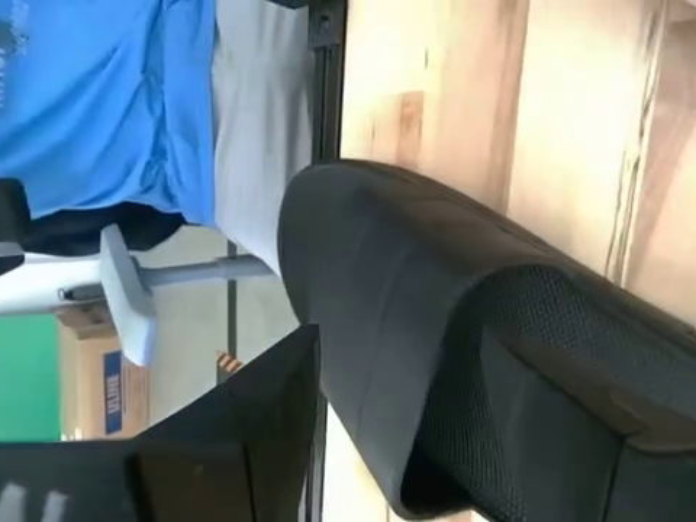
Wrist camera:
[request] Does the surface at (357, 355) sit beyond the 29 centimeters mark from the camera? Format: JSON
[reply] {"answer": false}
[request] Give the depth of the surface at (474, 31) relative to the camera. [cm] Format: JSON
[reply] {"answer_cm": 17.6}
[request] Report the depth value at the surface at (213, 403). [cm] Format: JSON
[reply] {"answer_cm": 6.7}
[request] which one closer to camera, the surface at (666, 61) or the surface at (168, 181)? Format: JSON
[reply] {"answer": "surface at (666, 61)"}
